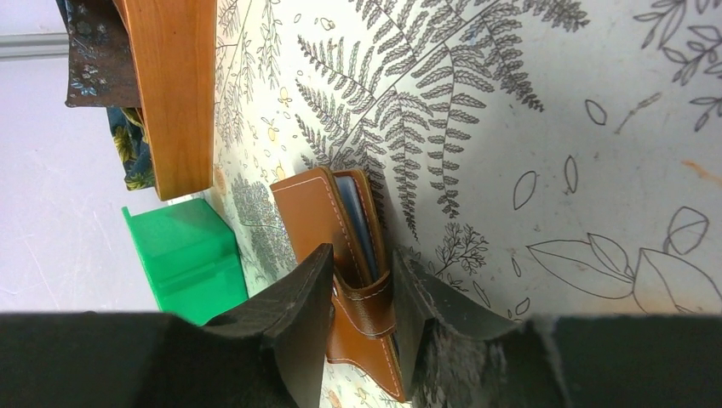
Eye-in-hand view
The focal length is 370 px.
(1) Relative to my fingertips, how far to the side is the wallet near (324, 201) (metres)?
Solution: Left: 0.015 m.
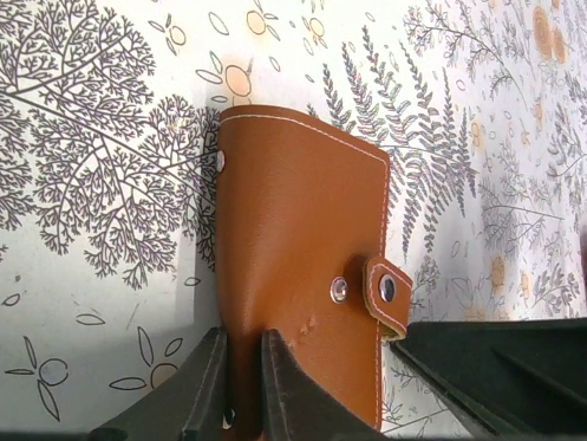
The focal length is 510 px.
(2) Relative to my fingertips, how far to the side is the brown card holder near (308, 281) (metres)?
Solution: Right: 0.020 m.
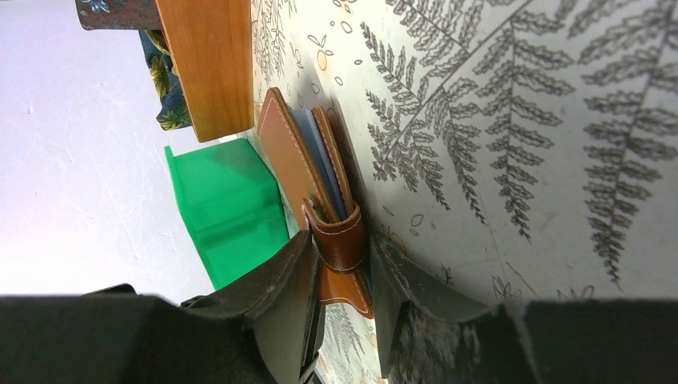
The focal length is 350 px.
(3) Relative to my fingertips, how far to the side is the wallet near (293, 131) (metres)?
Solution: Left: 0.020 m.
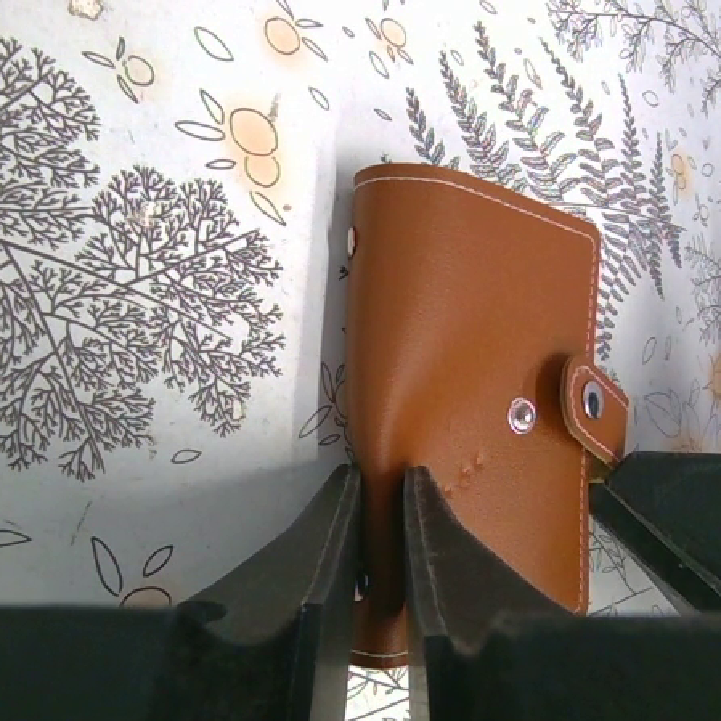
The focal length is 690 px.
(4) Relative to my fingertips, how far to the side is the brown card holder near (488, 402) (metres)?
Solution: Right: 0.025 m.
